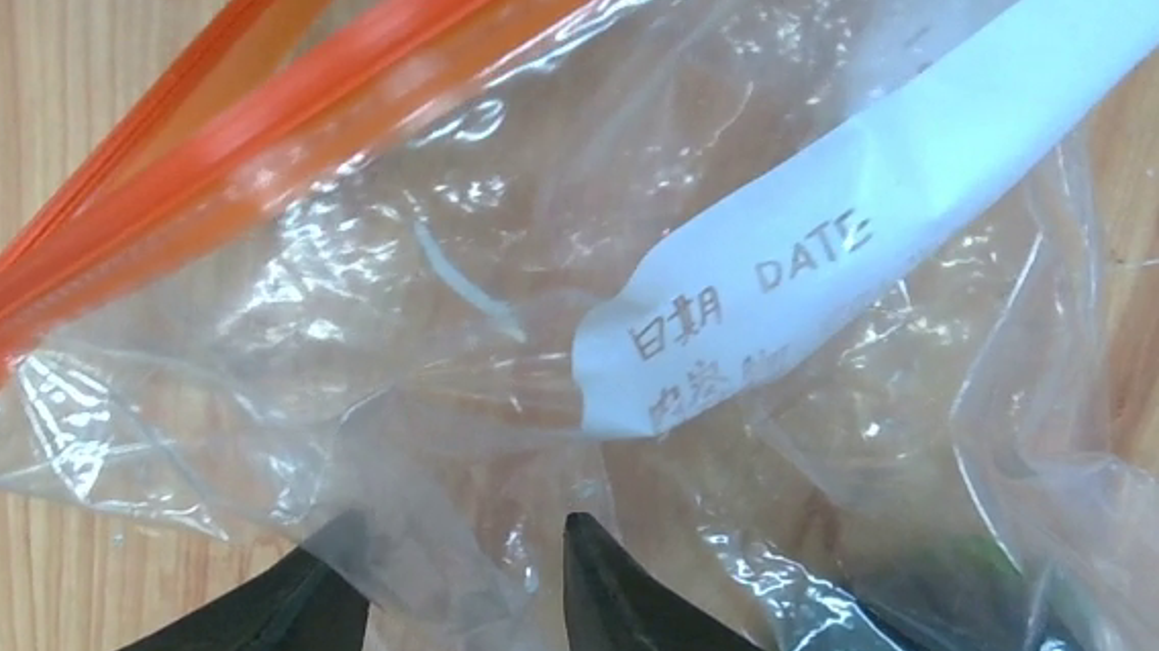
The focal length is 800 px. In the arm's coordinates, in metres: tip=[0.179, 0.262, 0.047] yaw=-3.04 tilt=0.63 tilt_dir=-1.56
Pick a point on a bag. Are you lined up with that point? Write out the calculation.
Bag: pixel (698, 243)
Spot straight below the gripper: (462, 480)
Gap right in the image ≈ 0.032 m
Gap up in the image ≈ 0.053 m
Image right, in the arm's axes = (cos(yaw), sin(yaw)) = (cos(-3.04), sin(-3.04)) = (-0.995, -0.101)
Image up, in the arm's axes = (-sin(yaw), cos(yaw)) = (0.101, -0.995)
Move = gap right · image right + gap up · image up = 0.032 · (-0.995, -0.101) + 0.053 · (0.101, -0.995) = (-0.026, -0.056) m
Goal = tip + move = (0.179, 0.262) + (-0.026, -0.056) = (0.153, 0.206) m
Distance to move = √((-0.026)² + (-0.056)²) = 0.062 m
Lined up (within 0.02 m)? 0.062 ≥ 0.02, so no
